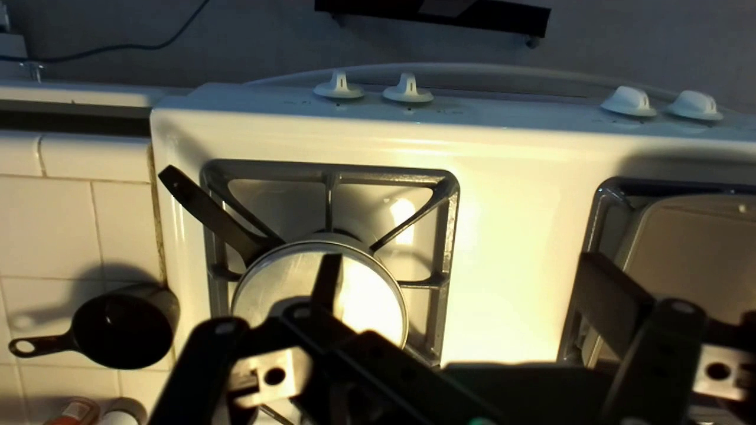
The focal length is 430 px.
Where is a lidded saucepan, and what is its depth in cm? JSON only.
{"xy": [372, 295], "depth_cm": 37.4}
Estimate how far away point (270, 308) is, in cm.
37.8
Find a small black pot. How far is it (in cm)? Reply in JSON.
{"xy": [124, 330], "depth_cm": 46.8}
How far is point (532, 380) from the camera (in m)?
0.09
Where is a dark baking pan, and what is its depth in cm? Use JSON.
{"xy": [696, 254], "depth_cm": 43.2}
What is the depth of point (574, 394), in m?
0.09
